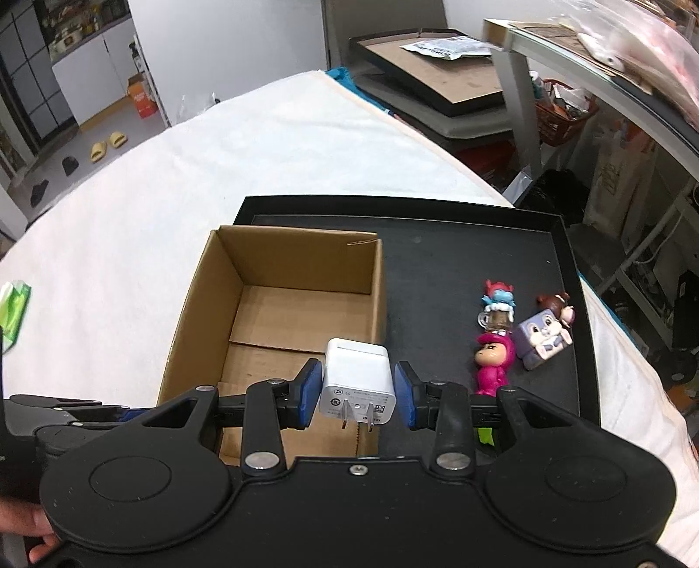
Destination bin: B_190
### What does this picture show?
A black gripper holds a white plug-in charger near an open cardboard box and a black tray with small toys on it.

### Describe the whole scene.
A gripper with blue-tipped jaws holds a white charger over a work surface covered in white cloth. An open, empty cardboard box sits by a black tray with several colorful toy figures. Behind are a chair with a tray on it, a cluttered desk, and a floor with yellow slippers.

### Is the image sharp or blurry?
The image is fairly sharp, with the nearby objects clear enough to make out.

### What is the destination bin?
The destination bin is B_190.

### What depth does the camera see the charger seen at (x=356, y=378) at? In cm, please. No need to be exact.
around 13cm

